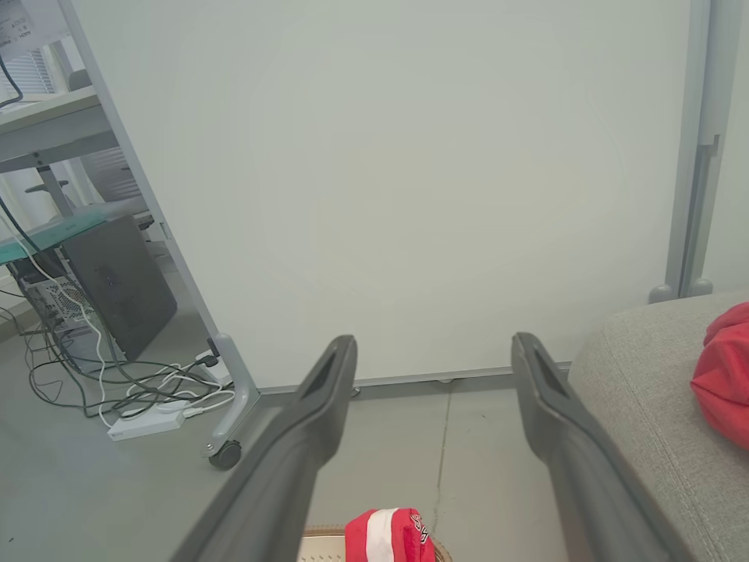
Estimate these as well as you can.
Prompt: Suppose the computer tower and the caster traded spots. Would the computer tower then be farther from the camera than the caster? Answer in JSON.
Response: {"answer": "no"}

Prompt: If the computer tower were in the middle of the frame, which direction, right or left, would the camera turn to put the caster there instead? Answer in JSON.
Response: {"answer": "right"}

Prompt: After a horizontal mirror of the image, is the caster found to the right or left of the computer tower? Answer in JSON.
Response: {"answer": "left"}

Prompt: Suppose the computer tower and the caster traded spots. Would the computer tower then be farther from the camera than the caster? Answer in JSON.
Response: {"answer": "no"}

